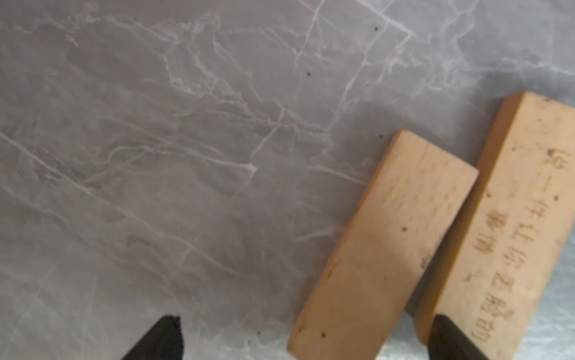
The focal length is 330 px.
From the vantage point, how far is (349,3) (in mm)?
109

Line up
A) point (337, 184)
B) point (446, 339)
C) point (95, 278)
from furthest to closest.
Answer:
point (95, 278)
point (337, 184)
point (446, 339)

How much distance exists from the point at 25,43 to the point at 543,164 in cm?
19.1

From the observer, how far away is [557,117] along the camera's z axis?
3.44 inches

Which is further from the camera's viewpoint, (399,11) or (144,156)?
(144,156)

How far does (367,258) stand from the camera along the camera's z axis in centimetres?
10.5

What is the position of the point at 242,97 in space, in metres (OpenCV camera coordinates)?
(-0.016, -0.029, 0.121)

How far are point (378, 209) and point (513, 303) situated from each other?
0.045m

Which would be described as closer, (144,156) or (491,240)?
(491,240)

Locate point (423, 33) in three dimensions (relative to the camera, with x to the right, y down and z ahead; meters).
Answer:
(0.046, -0.046, 0.105)

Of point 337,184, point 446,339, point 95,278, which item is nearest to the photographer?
point 446,339

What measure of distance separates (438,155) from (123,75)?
0.385ft

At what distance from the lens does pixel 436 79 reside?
106 millimetres

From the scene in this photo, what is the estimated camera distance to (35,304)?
14.8cm

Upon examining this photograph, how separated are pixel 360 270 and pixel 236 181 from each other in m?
0.052

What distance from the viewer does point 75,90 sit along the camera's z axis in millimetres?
135

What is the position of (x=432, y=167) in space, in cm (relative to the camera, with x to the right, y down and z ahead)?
(4.4, -0.4, 9.8)

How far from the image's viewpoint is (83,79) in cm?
13.4

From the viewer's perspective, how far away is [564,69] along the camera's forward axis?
0.320 ft

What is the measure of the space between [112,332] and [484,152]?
15.0 cm

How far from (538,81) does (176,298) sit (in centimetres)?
14.5

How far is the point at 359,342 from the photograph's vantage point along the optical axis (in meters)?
0.108
